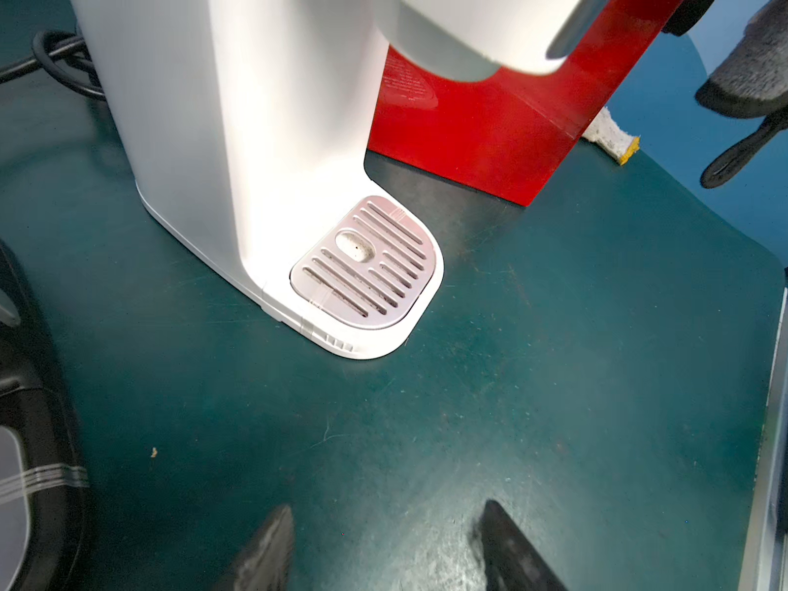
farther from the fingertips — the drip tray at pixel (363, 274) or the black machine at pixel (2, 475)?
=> The black machine.
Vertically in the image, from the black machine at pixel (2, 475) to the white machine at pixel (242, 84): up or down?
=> Up.
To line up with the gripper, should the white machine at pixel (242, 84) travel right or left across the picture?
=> Right.
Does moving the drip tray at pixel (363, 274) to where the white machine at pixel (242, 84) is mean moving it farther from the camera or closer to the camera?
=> Closer.
